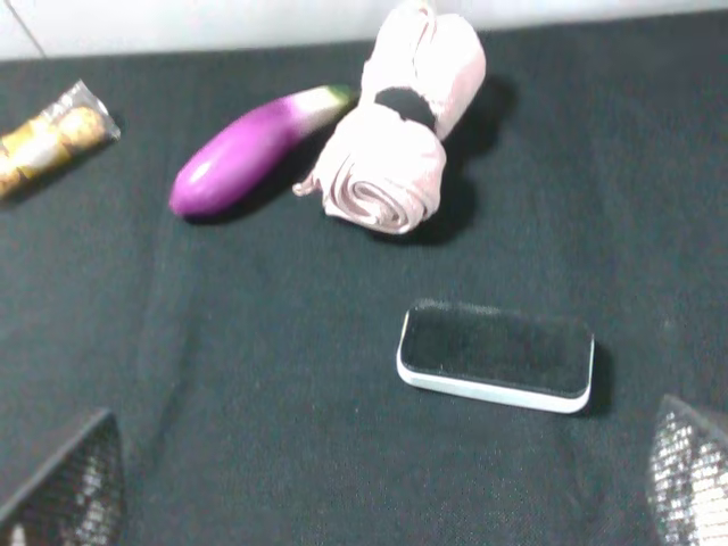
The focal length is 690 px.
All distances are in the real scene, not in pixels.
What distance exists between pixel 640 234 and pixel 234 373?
0.32 meters

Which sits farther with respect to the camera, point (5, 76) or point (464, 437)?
point (5, 76)

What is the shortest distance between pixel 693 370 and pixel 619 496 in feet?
0.33

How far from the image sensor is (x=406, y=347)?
0.47 meters

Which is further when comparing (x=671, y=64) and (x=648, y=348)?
(x=671, y=64)

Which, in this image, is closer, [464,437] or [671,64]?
[464,437]

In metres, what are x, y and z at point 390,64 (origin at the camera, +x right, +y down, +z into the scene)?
(0.019, -0.166, 0.550)

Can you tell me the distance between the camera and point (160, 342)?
52.5 cm

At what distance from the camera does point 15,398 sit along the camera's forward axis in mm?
515

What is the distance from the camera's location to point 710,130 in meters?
0.56

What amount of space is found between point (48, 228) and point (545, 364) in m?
0.42

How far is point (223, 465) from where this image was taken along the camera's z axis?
1.545 feet

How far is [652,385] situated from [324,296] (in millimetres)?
238

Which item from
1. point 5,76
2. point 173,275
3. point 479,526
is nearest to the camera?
point 479,526

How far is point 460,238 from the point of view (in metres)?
0.54

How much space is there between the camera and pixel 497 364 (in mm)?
454

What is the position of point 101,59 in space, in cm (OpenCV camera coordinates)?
(-26.3, -21.4, 69.7)

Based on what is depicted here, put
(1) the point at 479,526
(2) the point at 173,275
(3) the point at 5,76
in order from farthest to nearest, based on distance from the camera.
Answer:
(3) the point at 5,76
(2) the point at 173,275
(1) the point at 479,526

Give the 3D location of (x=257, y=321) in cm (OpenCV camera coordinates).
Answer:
(-8.2, 3.5, 52.5)

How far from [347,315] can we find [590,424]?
18.5 centimetres

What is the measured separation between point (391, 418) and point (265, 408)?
90mm

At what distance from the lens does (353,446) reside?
0.47 m

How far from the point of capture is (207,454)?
477 millimetres
